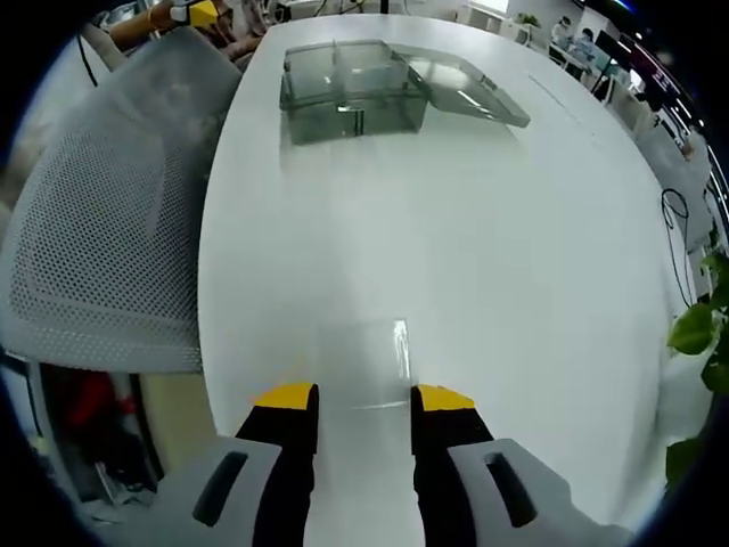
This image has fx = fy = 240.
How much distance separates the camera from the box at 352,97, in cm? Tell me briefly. About 13.2 cm from the camera.
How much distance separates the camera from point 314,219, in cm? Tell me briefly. About 15.1 cm from the camera.
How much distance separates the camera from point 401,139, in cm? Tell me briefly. About 17.7 cm from the camera.
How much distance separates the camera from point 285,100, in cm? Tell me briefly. About 13.0 cm from the camera.
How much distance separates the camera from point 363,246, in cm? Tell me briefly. About 14.5 cm from the camera.
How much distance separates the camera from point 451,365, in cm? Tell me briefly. About 12.4 cm from the camera.
